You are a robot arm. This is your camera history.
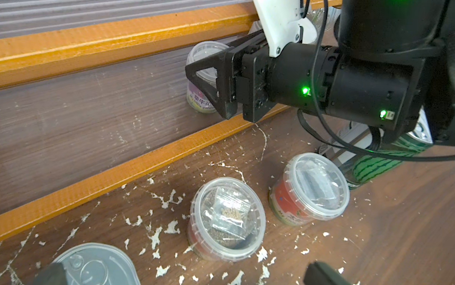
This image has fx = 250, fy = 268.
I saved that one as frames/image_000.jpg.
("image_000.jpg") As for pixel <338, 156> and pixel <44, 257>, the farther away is pixel <338, 156>.
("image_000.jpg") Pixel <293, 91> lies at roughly 23.0 centimetres from the camera.
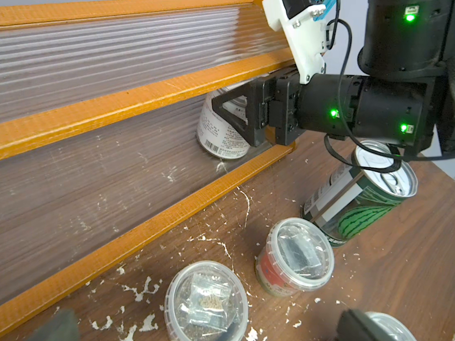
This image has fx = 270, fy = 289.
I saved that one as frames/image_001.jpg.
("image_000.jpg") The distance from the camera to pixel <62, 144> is 26.4 centimetres.
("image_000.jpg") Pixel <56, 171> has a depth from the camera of 24.7 centimetres.
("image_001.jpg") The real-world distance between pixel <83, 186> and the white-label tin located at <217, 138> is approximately 17.4 centimetres.
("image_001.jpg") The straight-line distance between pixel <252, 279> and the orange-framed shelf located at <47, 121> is 25.6 centimetres.
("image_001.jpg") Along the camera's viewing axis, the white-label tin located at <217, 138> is 36.5 centimetres out.
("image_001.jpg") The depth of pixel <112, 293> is 26.2 centimetres.
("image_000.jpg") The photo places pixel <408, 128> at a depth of 21.0 centimetres.
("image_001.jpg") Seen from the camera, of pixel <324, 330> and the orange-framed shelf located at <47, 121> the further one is pixel <324, 330>.
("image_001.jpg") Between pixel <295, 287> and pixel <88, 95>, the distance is 24.3 centimetres.
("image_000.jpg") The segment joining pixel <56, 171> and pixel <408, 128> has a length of 32.0 centimetres.
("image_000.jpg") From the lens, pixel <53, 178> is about 24.2 centimetres away.
